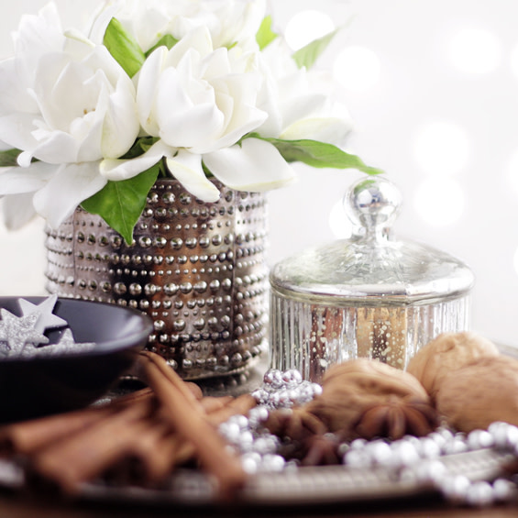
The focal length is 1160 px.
the mercury glass jar at (365,292), width
Report lengths in mm. No need to be exact.
Answer:
Close to 83 mm.
In this image, is the silver beaded vase narrower than 200 mm? Reply YES or NO.
Answer:
YES
What's the minimum gripper opening that fits around the cinnamon stick at (193,423)? Report lengths in mm. No need to be exact.
Answer:
11 mm wide.
Would you say the cinnamon stick at (193,423) or the silver beaded vase is farther from the camera?
Answer:
The more distant is the silver beaded vase.
Can u tell how long the walnut shell at (361,391) is
Report lengths in mm. No need to be exact.
Answer:
Roughly 41 mm at its longest.
What is the distance between the camera and the glass jar lid? Report lengths in mm. No need to be exact.
Answer:
The camera is 494 mm from the glass jar lid.
Camera-to-mercury glass jar at (365,292) range? Report lengths in mm. No need to be exact.
Answer:
I'd estimate 476 mm.
